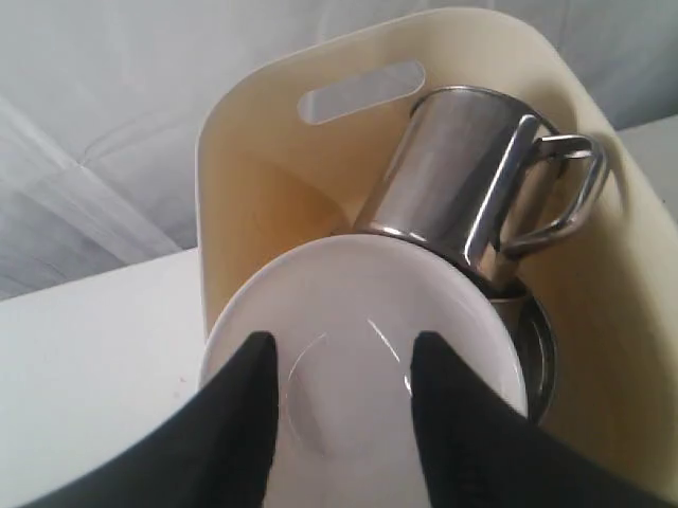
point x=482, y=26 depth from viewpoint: 10.5 in
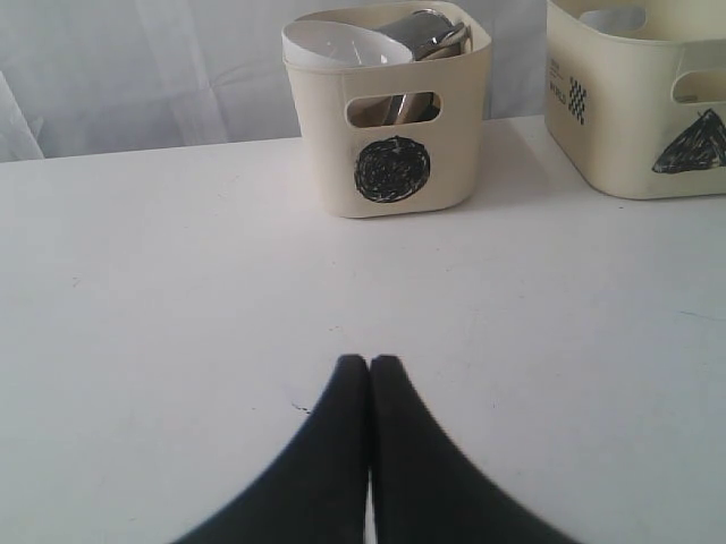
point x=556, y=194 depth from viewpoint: 22.9 in
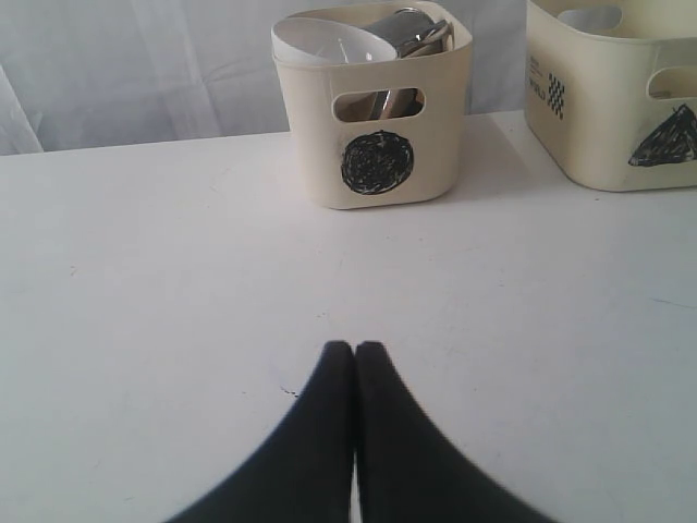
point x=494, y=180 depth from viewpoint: 23.8 in
